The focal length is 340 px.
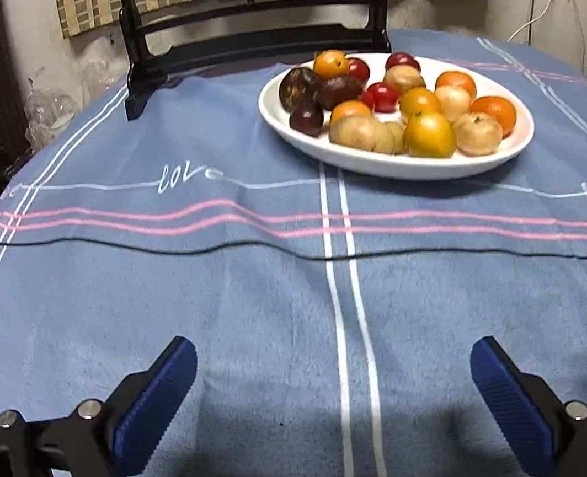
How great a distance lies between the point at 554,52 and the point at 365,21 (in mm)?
730

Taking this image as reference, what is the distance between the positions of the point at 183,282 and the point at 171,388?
10.6 cm

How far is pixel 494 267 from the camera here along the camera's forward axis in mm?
176

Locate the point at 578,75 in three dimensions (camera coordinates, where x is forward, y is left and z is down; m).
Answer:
(0.381, -0.485, -0.292)

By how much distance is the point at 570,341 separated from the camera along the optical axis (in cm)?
13.3

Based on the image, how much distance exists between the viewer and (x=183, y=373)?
0.333 feet

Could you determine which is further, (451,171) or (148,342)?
(451,171)

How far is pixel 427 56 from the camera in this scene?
421 mm

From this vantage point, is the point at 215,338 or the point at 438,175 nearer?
the point at 215,338

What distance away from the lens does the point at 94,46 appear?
3.124 feet

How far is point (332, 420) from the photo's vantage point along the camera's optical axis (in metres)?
0.130

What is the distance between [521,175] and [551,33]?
1147 millimetres

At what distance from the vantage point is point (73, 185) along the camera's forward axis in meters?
0.277

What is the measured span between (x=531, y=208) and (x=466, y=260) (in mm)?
86

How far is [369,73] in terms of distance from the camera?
33.3 centimetres

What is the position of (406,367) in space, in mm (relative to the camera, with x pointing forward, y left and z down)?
(144, -52, 61)

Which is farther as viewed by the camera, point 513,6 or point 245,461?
point 513,6
